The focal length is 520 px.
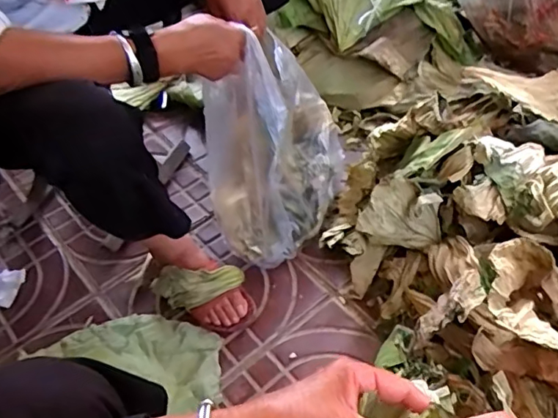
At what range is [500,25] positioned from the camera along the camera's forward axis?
1153 mm

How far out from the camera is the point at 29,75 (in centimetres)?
62.7

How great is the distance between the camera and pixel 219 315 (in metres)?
0.858

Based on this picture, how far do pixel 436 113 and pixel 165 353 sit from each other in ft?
1.983

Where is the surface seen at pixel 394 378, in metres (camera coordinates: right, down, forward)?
(0.077, 0.113, 0.328)

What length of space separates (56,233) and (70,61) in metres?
0.509

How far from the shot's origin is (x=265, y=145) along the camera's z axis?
2.690 feet

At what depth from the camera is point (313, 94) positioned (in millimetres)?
982

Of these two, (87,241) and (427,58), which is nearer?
(87,241)

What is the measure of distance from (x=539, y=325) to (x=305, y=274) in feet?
1.405

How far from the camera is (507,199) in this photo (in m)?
0.788

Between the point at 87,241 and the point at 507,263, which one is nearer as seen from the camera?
the point at 507,263

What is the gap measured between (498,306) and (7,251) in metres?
0.924

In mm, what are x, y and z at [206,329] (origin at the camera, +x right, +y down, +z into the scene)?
(-120, 204, 868)

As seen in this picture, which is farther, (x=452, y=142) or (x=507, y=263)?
(x=452, y=142)

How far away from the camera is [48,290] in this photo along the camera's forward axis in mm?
1007

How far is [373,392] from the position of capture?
0.320 meters

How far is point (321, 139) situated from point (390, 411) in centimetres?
70.1

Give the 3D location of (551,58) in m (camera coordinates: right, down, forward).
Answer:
(0.605, -0.331, 1.143)

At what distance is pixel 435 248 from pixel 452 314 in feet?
0.517

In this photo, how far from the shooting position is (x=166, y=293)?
2.915 ft

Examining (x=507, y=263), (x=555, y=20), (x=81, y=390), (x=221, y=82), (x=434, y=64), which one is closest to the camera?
(x=81, y=390)

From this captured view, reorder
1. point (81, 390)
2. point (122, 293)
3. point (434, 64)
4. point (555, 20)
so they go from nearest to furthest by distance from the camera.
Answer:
point (81, 390)
point (122, 293)
point (555, 20)
point (434, 64)
